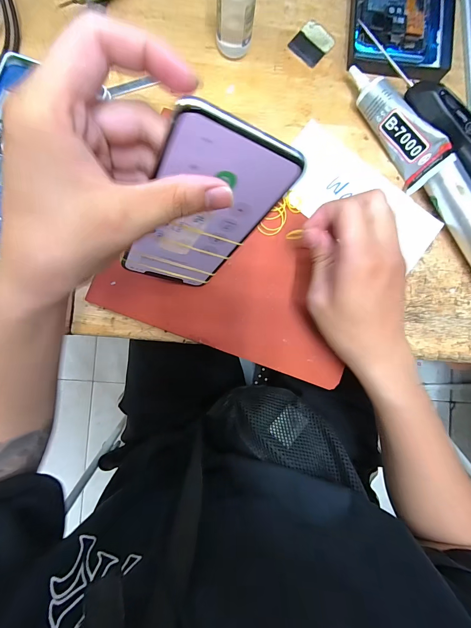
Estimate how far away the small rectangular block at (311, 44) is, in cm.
31.1
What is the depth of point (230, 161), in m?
0.207
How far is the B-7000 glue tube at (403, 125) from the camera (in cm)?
29.0
